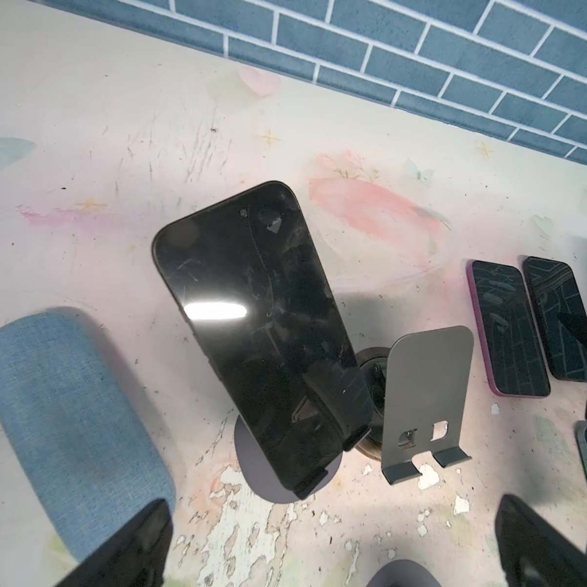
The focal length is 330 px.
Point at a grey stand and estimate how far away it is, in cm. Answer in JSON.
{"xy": [430, 357], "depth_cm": 22.0}
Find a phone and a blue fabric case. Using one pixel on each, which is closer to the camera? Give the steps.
Phone: pixel (511, 351), depth ≈ 35.2 cm
Blue fabric case: pixel (97, 473), depth ≈ 19.5 cm
Comparison: 19.5 < 35.2
Answer: blue fabric case
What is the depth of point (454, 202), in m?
0.434
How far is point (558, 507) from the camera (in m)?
0.303
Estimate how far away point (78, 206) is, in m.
0.292
